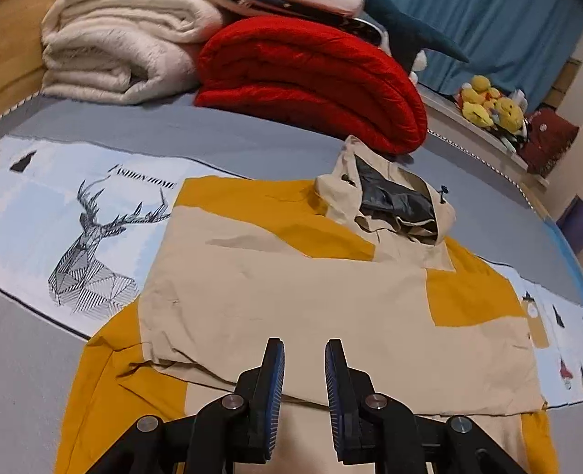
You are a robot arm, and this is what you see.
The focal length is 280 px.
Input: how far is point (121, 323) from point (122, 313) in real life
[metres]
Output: Approximately 0.01m.
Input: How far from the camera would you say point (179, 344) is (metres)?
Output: Approximately 0.20m.
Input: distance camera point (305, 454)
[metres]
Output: Approximately 0.17m.
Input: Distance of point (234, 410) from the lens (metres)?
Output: Approximately 0.07m.
